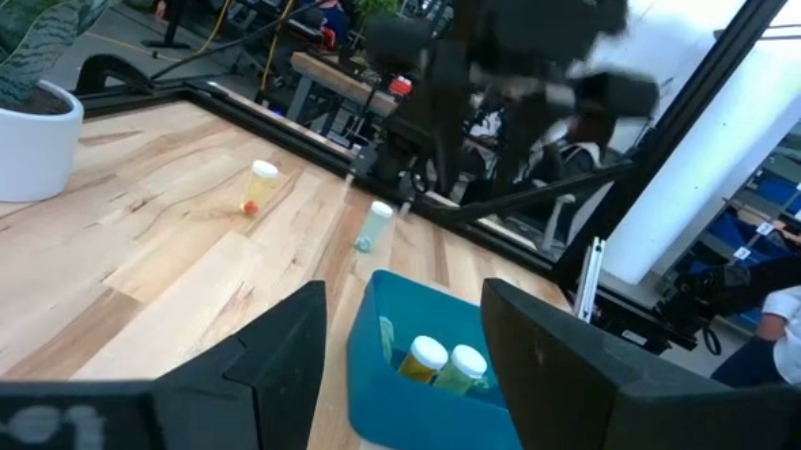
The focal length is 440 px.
> What's the depth to the basket at (380, 396)?
A: 57.7 cm B: 29.9 cm
B
> For the hand to aim right at the basket at (380, 396), up or down according to its camera?
A: down B: up
A
> Looking at the image, how far left or right of the fingertips is the basket at (380, 396)?
0.3 cm left
